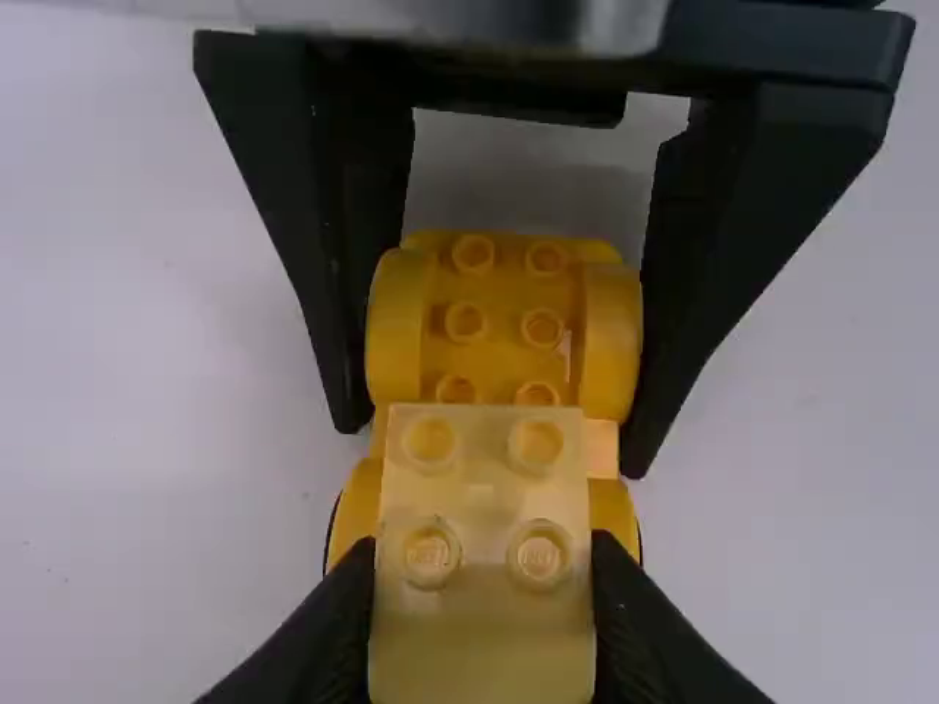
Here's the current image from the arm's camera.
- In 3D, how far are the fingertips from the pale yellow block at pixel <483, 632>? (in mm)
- The separation between the fingertips and the pale yellow block at pixel <483, 632> measures 17mm.
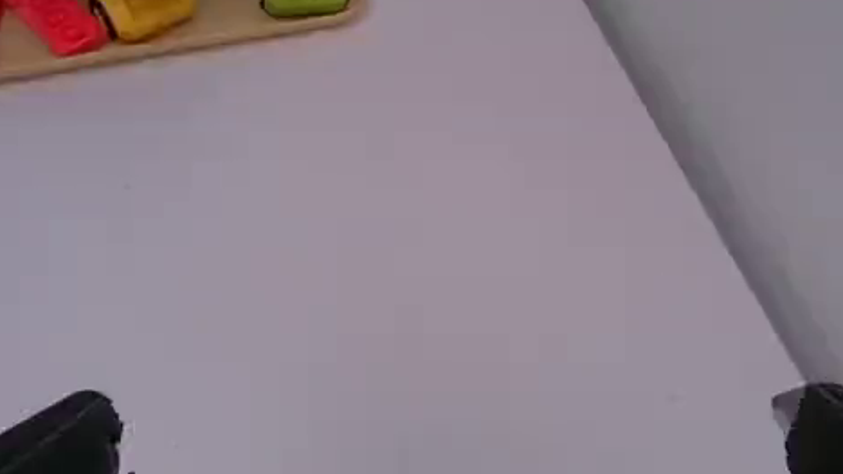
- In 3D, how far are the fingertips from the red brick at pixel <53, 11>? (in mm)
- The separation between the fingertips and the red brick at pixel <53, 11> measures 443mm.
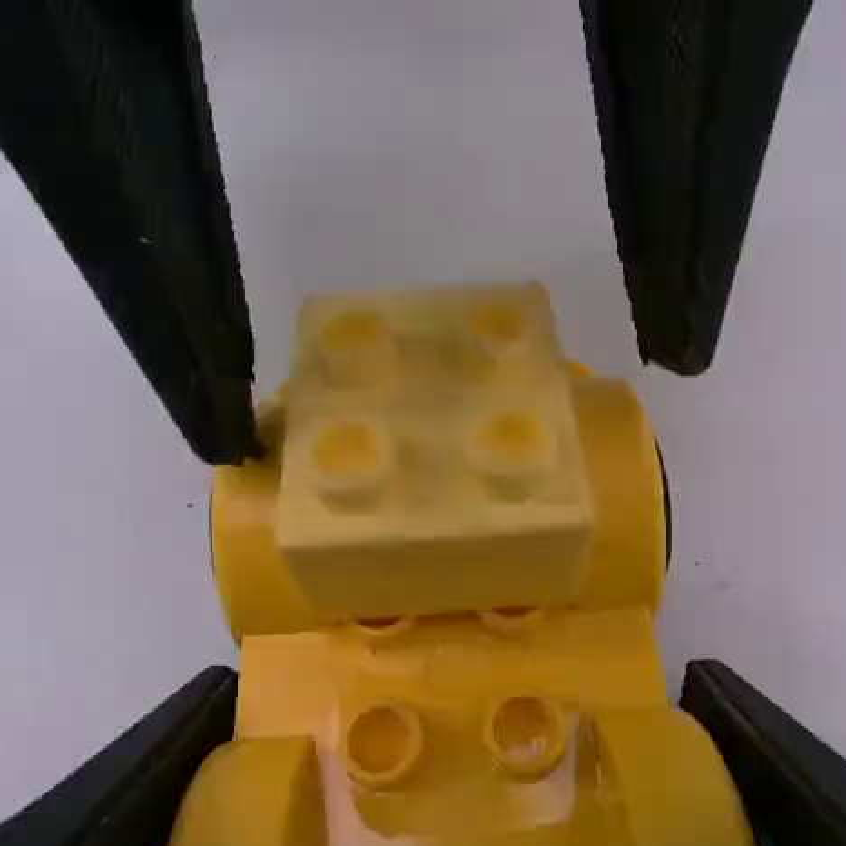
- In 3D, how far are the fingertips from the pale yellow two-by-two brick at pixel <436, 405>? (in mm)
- The separation between the fingertips and the pale yellow two-by-two brick at pixel <436, 405> measures 42mm.
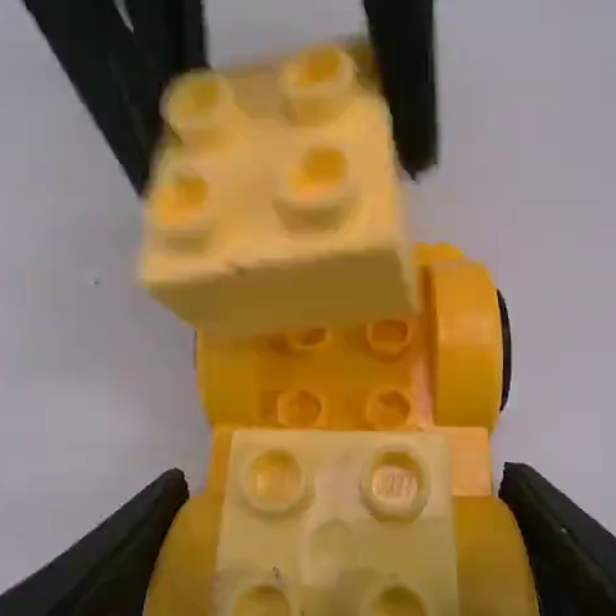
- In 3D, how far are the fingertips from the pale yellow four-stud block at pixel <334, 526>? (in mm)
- The separation between the fingertips and the pale yellow four-stud block at pixel <334, 526> measures 25mm.
